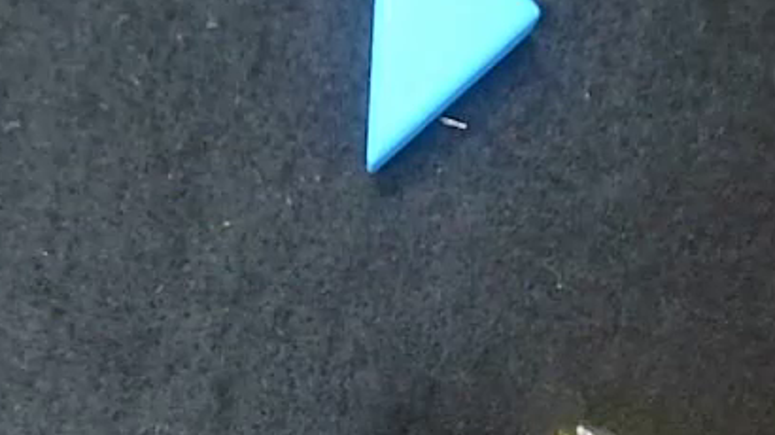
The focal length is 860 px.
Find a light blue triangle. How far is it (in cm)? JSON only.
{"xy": [435, 21], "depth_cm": 13.1}
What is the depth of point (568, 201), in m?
0.137
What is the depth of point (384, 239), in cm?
13.8
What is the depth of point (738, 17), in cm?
13.6
